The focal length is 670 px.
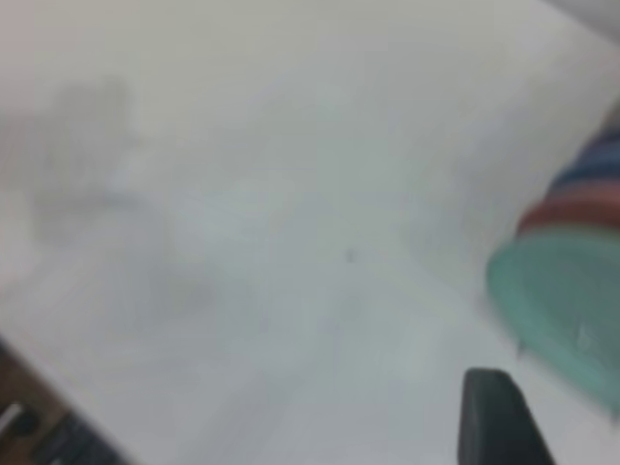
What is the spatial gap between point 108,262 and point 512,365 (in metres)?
0.35

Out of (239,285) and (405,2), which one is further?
(405,2)

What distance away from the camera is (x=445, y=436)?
0.51m

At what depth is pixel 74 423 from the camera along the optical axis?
0.53 m

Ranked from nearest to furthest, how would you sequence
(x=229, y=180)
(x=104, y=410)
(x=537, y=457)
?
(x=537, y=457), (x=104, y=410), (x=229, y=180)

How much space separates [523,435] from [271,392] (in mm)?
450

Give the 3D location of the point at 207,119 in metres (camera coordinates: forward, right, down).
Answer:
(0.638, -0.097, -0.106)

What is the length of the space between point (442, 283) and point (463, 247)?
0.121 feet

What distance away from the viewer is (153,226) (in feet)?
1.96

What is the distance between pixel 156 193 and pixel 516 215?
318 millimetres

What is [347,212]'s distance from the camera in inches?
23.24

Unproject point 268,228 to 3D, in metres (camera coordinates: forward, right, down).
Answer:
(0.590, -0.037, -0.004)

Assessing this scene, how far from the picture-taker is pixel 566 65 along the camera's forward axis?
2.081 feet

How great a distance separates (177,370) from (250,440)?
0.08 metres

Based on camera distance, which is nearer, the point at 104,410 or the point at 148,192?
the point at 104,410

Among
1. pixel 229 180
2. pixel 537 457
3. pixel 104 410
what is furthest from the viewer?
pixel 229 180

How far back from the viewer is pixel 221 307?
564 mm

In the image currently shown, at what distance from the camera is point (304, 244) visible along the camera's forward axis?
581 millimetres

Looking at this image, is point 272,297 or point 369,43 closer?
point 272,297

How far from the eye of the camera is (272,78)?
0.65 meters

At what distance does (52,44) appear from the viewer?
68.6cm

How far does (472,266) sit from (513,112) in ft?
0.52

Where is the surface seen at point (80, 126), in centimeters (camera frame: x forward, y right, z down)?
(64.5, -21.8, -10.0)
